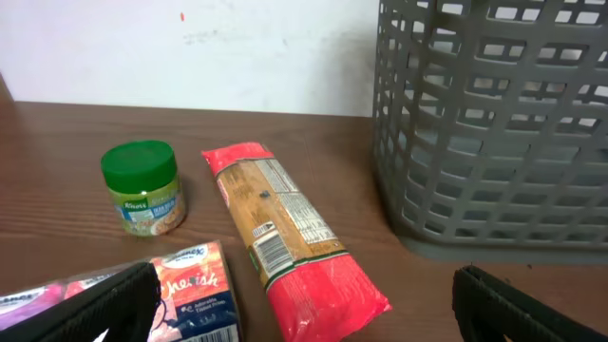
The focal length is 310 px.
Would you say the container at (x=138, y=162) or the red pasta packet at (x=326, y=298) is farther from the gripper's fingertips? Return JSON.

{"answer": "container"}

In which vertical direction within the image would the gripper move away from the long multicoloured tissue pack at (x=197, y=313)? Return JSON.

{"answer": "up"}

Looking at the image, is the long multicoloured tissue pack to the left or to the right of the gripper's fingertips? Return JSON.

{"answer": "left"}

